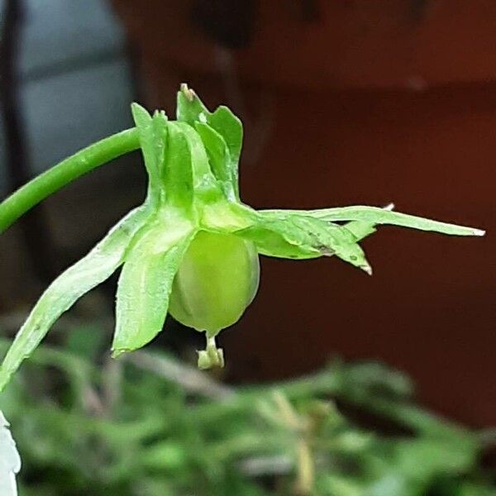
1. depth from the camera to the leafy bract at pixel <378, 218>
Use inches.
about 5.1 in
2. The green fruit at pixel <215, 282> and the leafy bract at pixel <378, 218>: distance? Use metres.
about 0.013 m
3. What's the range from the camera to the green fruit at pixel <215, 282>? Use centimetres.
about 13.0 cm
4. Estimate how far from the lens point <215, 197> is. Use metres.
about 0.133 m
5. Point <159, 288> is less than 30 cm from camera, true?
yep
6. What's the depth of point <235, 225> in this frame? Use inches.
about 5.2 in
